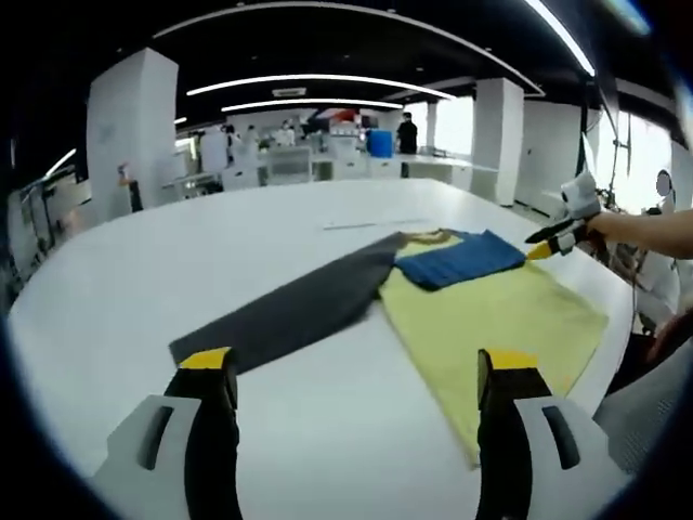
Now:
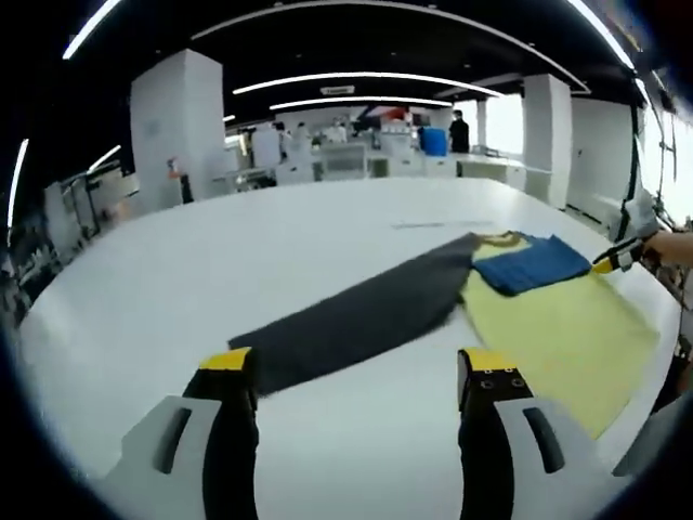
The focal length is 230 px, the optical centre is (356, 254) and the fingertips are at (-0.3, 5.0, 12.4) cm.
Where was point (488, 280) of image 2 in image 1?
[410, 276]
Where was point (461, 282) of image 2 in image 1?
[381, 279]
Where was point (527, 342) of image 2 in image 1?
[453, 334]
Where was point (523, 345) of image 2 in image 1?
[448, 337]
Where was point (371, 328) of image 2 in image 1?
[293, 325]
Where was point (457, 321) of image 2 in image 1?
[374, 316]
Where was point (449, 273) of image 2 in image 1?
[370, 271]
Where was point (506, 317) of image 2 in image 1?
[428, 311]
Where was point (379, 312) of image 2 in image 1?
[301, 310]
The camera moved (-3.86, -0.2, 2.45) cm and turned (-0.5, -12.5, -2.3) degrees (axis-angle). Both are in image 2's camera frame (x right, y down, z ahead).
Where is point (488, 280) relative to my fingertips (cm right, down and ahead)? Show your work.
In image 1: (410, 276)
Lens distortion: too large to triangulate
Depth: about 29.8 cm
Right of the camera: about 19.5 cm
Down from the camera: about 3.8 cm
From the fingertips = (right, down, depth) - fingertips = (19.5, 3.8, 29.8) - (-0.3, 5.0, 12.4) = (19.8, -1.2, 17.4) cm
Is that point where the fingertips would close? no
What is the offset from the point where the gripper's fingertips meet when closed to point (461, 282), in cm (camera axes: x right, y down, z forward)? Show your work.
In image 1: (381, 279)
Lens distortion: too large to triangulate
Depth: about 30.2 cm
Right of the camera: about 15.0 cm
Down from the camera: about 4.0 cm
From the fingertips = (right, down, depth) - fingertips = (15.0, 4.0, 30.2) - (-0.3, 5.0, 12.4) = (15.3, -1.0, 17.8) cm
Is that point where the fingertips would close? no
